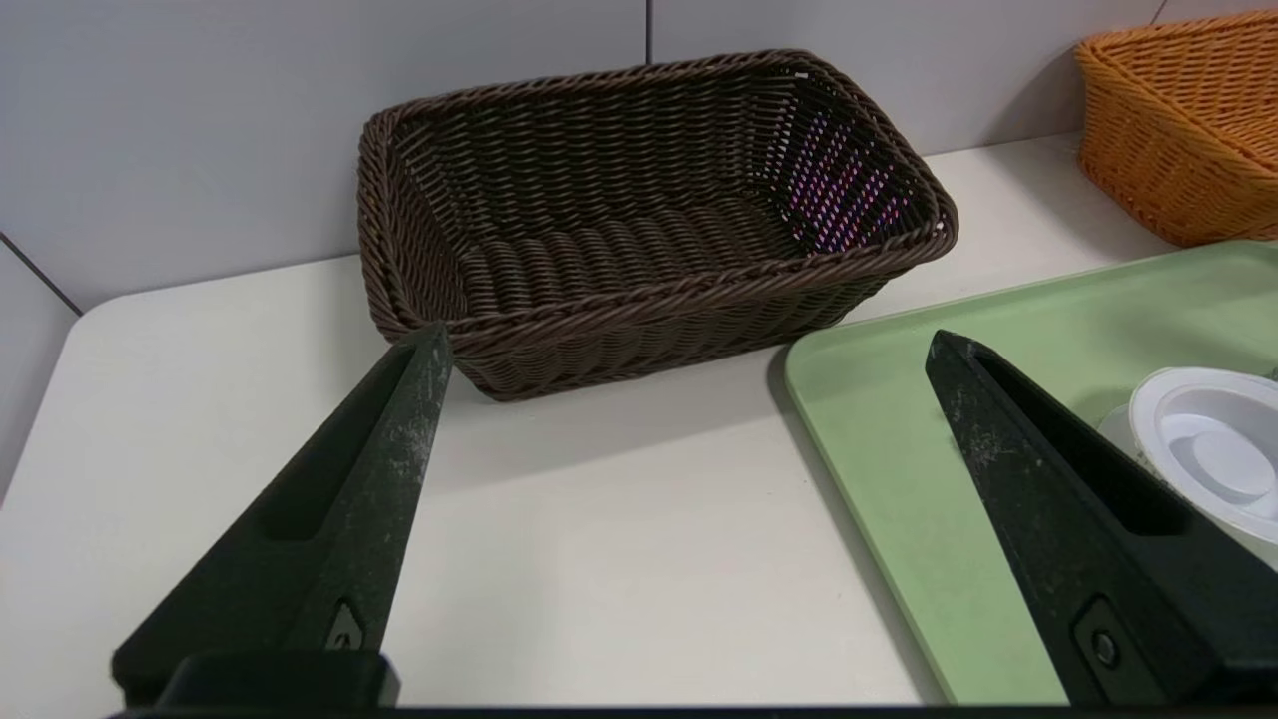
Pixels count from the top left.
**Keeping the white container at (x=1195, y=427) where it is, which way must the dark basket at (x=641, y=218) be moved to reach it, right or left?**
Right.

**Which direction in the image, down or up, should the white container at (x=1195, y=427) be moved toward the dark basket at (x=641, y=218)?**
Up.

**Is the dark basket at (x=641, y=218) too wide to be grasped by fingers that can open only to 42 centimeters? (yes/no)**
No.

